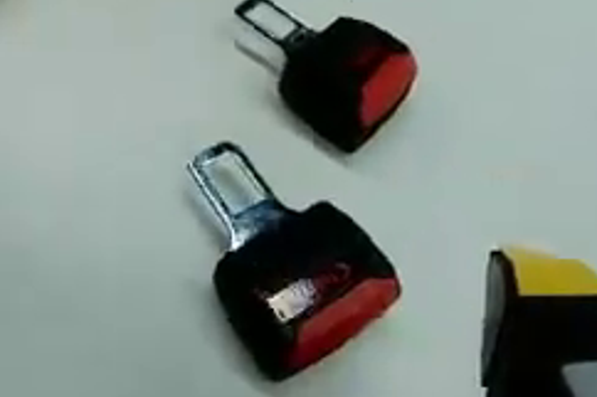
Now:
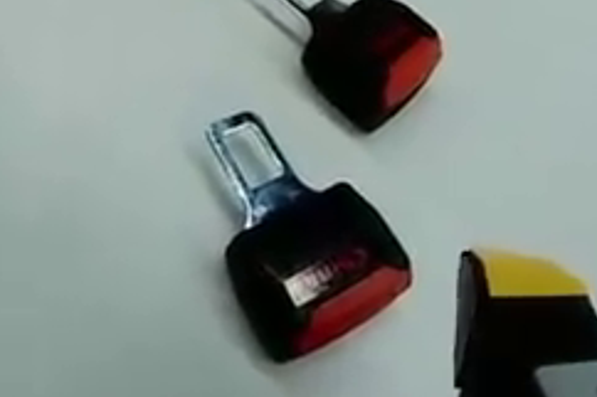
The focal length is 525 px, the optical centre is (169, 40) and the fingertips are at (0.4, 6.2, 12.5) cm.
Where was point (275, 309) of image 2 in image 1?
[264, 327]
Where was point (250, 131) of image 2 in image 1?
[230, 160]
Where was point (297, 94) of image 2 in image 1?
[276, 121]
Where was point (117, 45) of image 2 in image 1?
[101, 88]
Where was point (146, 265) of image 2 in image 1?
[134, 293]
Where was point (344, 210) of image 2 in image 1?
[326, 228]
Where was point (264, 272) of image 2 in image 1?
[251, 293]
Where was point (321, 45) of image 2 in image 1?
[296, 72]
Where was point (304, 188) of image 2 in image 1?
[286, 210]
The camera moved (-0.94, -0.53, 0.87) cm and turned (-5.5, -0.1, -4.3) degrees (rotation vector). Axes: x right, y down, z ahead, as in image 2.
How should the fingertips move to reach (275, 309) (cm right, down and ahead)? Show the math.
Same point in image 1: (264, 327)
Lens distortion: too large to triangulate
Depth by eye ≈ 14.0 cm
Right of the camera ≈ 3.2 cm
Down from the camera ≈ 8.1 cm
Offset = (right, down, depth) − fingertips = (3.2, 8.1, 14.0) − (0.4, 6.2, 12.5) = (2.8, 1.9, 1.5) cm
Would the fingertips close on that exact spot? no
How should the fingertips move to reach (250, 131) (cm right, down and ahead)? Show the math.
Same point in image 1: (230, 160)
Lens distortion: small
Without the rotation = (230, 160) rotated by (5.5, 0.1, 4.3) degrees = (223, 112)
Parallax in x = 223 − 250 = -27 px
Pixels from centre = 223 − 169 = 54 px
Depth = (focal length × move right − pixels from centre × move ahead) ÷ parallax = (525 × (-0.94) − 54 × 0.87) ÷ (-27) = (-493.5 − 46.98) ÷ (-27) = -540.48 ÷ (-27) = 20.0 cm
Right of the camera ≈ 3.2 cm
Down from the camera ≈ 3.6 cm
Offset = (right, down, depth) − fingertips = (3.2, 3.6, 20.0) − (0.4, 6.2, 12.5) = (2.8, -2.6, 7.5) cm
Would the fingertips close on that exact spot? no
